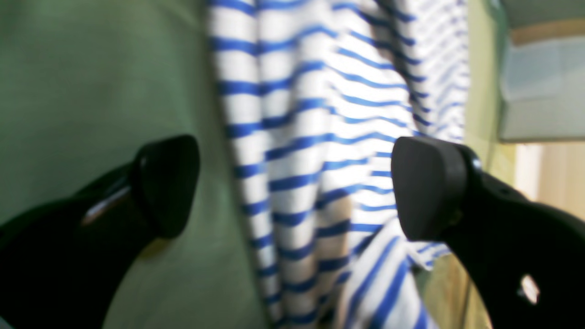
Judging by eye, the spot at pixel (28, 134) is 7.6 cm from the camera.
Between the table at (92, 68) and the spot at pixel (387, 20), the greater distance from the camera belongs to the spot at pixel (387, 20).
The camera sees the spot at pixel (547, 51) at a depth of 51.7 cm.
Of the spot at pixel (569, 27) and the spot at pixel (414, 68), the one in front from the camera's view is the spot at pixel (414, 68).
